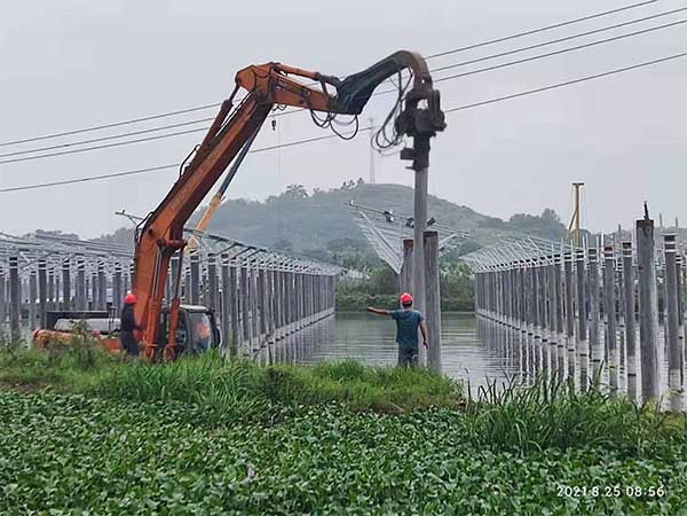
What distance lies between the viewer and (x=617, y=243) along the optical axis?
27.6 metres

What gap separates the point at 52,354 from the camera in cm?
1498

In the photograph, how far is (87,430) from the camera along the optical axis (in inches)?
355

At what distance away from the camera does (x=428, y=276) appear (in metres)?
14.0

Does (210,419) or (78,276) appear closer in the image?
(210,419)

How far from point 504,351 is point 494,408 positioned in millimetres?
24157

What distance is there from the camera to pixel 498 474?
6711mm

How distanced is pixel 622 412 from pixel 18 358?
10.1 metres

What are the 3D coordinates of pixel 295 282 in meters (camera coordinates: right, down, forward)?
(-2.38, 1.23, 48.47)

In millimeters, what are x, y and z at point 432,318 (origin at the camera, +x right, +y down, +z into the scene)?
(1259, 853, 13742)

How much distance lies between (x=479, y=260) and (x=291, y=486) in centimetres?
5208

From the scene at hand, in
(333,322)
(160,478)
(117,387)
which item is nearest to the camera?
(160,478)

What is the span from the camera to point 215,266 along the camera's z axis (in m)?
26.0

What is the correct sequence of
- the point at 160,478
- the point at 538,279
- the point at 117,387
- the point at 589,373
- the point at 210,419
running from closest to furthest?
the point at 160,478, the point at 210,419, the point at 117,387, the point at 589,373, the point at 538,279

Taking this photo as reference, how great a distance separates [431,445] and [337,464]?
1175 mm

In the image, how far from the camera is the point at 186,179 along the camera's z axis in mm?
15570

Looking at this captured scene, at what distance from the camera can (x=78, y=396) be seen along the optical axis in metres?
11.6

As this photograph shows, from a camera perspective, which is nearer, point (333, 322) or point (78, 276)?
point (78, 276)

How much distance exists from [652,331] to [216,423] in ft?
26.0

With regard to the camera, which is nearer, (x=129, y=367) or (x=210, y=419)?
(x=210, y=419)

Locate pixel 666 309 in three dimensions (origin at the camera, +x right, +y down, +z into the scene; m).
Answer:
(6.34, 1.00, 18.98)

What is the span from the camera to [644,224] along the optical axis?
1423 centimetres

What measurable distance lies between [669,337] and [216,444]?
12.7 metres
